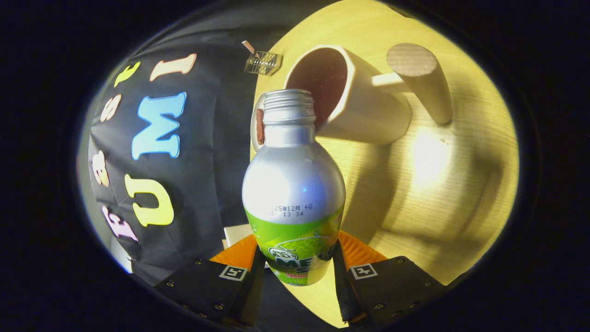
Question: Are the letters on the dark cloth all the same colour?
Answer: No, the letters come in several different colours.

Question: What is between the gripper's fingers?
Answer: A silver bottle with a green label

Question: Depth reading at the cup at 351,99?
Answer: 3.3 inches.

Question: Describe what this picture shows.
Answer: A fisheye view shows a gripper at a silver bottle with a green label, with a pale mug lying on a light wooden surface and colourful letters on a dark cloth to the left.

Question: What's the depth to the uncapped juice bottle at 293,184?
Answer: 2.8 inches.

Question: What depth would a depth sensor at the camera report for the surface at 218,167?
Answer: 23.2 inches.

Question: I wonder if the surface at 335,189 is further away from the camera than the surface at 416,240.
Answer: No.

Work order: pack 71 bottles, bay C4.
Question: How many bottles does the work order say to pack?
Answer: 71 bottles

